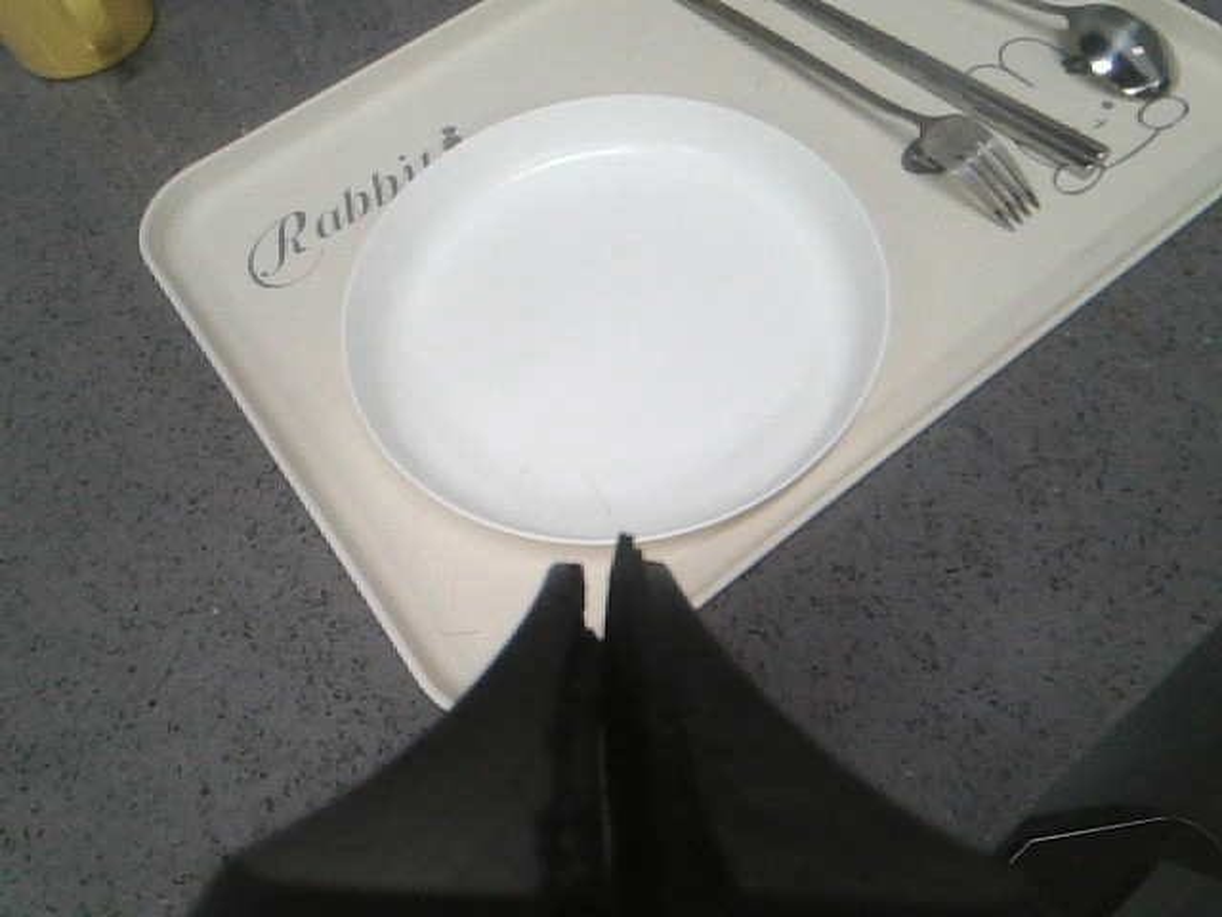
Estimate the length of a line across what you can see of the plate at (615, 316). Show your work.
Physical size ≈ 18.3 cm
Opposite edges: (344, 319), (888, 319)
Size in the image = 888 − 344 = 544 px
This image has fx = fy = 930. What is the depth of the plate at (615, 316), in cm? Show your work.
Depth = focal length × physical size ÷ size in the image = 930 × 18.3 ÷ 544 = 31.3 cm
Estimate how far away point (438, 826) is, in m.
0.063
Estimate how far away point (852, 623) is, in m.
0.271
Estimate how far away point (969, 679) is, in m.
0.260
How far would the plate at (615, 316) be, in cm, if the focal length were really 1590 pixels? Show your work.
Depth = focal length × physical size ÷ size in the image = 1590 × 18.3 ÷ 544 = 53.5 cm
